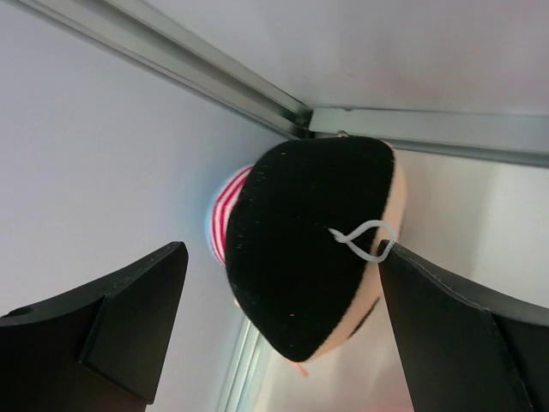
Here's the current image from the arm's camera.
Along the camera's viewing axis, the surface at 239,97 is 27 cm out.
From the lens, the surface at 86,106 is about 20 cm away.
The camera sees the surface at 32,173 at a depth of 19 cm.
